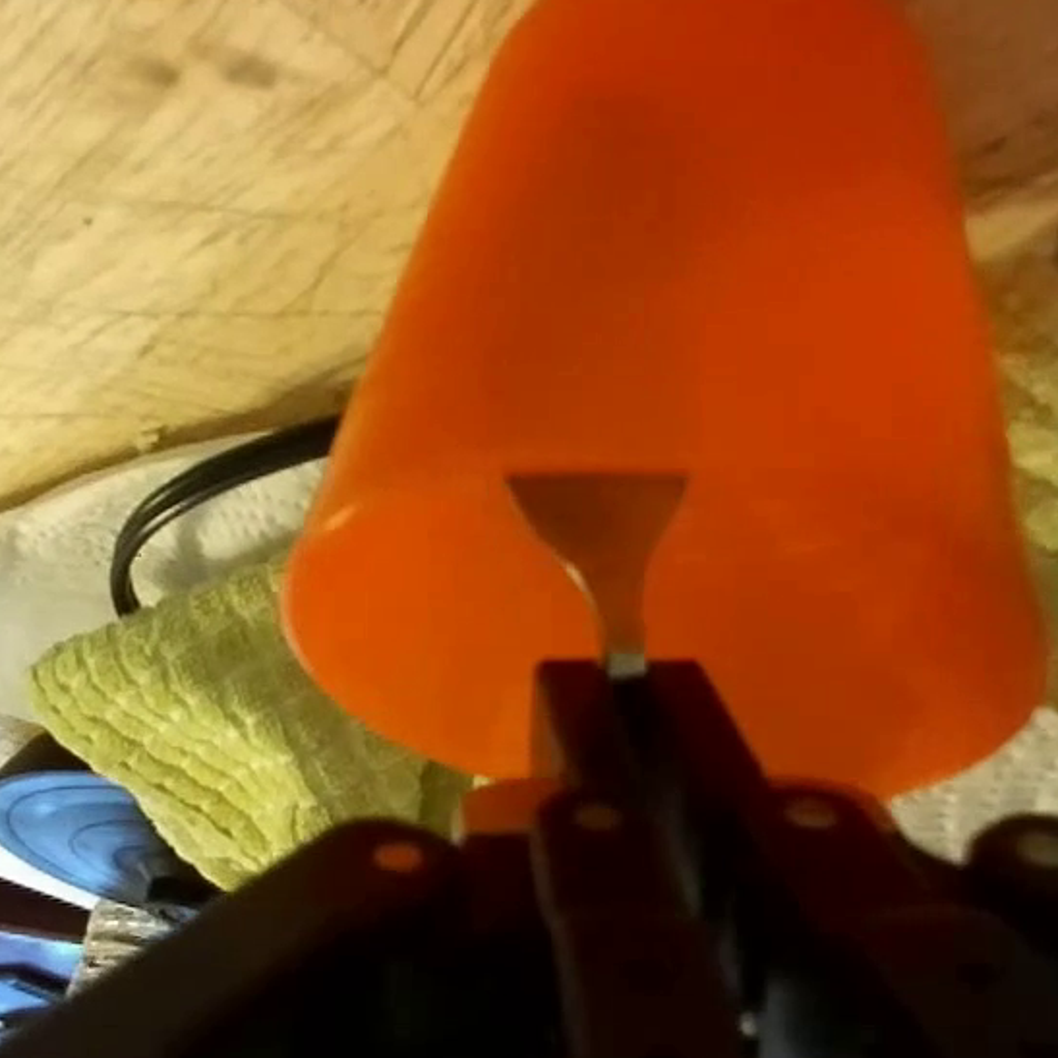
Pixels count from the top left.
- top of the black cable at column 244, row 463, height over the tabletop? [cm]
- 1.5 centimeters
